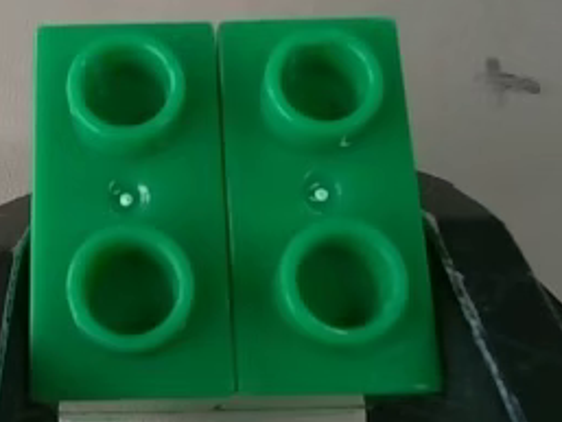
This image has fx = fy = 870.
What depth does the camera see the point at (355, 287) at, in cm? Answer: 8 centimeters
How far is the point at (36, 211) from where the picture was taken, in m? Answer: 0.07 meters
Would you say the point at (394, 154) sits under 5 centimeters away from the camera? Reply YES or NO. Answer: NO
